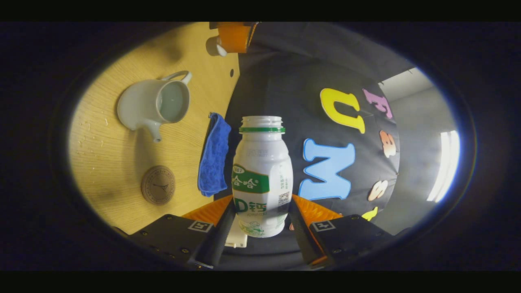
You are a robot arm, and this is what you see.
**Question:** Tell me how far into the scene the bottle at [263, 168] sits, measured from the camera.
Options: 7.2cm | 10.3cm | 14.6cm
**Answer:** 10.3cm

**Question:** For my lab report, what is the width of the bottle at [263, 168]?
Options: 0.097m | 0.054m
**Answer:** 0.054m

